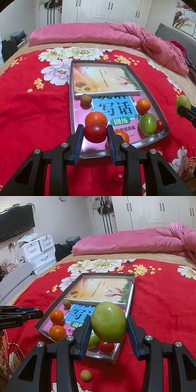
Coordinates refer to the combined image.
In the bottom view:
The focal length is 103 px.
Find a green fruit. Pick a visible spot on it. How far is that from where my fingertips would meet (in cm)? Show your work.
Where the fingertips would meet: at (110, 320), depth ≈ 12.9 cm
Green fruit: at (109, 321), depth ≈ 9.4 cm
Ahead = object depth - fingertip depth = 9.4 - 12.9 = -3.5 cm
Right of the fingertips ≈ -0.2 cm
Down from the fingertips ≈ -0.8 cm
Straight-line distance = sqrt(ahead^2 + right^2 + down^2) = sqrt((-3.5)^2 + (-0.2)^2 + (-0.8)^2) = 3.6 cm
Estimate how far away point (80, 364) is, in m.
0.16
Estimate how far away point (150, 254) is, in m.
0.60
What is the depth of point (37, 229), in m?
1.26
